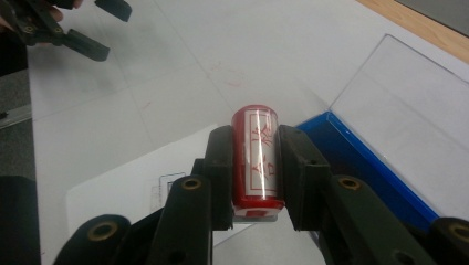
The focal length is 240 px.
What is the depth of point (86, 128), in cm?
25.5
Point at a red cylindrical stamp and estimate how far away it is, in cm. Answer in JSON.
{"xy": [258, 202], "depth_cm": 8.3}
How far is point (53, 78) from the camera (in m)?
0.299
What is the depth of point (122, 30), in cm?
35.9
